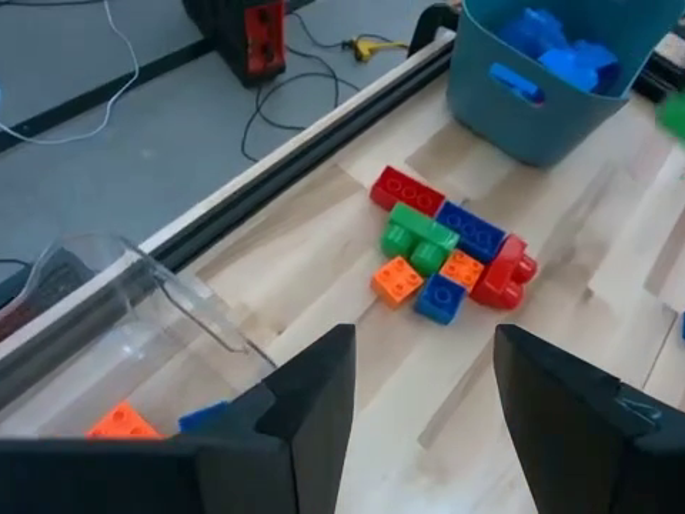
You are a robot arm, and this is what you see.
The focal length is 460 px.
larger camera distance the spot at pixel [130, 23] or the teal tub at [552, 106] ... spot at pixel [130, 23]
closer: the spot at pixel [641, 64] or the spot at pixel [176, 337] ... spot at pixel [176, 337]
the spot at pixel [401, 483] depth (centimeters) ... 33
